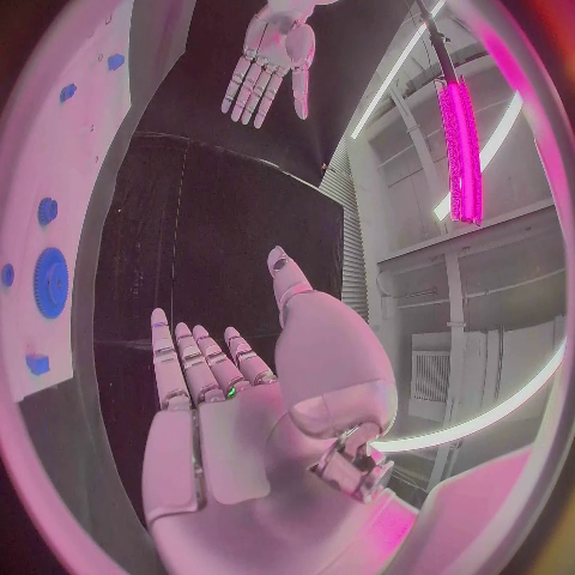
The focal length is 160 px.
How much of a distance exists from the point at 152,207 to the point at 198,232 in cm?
24.1

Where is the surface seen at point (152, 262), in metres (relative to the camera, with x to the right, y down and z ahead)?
(-0.544, -0.085, 0.550)

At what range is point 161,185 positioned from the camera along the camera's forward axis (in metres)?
0.563

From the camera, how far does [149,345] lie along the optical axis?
51.4 cm

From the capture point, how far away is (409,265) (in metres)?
1.525

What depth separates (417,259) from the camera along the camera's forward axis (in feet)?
4.694

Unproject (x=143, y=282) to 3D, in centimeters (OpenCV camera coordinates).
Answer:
(-57.3, -2.0, 52.3)

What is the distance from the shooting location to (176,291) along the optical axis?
0.600 m

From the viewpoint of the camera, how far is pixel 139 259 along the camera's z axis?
51.6 centimetres

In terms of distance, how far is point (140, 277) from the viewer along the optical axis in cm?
51.6

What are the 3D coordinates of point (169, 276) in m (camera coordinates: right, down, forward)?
(-0.476, -0.040, 0.588)

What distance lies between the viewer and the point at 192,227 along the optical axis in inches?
24.99

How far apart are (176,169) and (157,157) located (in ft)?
0.394

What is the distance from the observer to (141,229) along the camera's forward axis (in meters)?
0.522
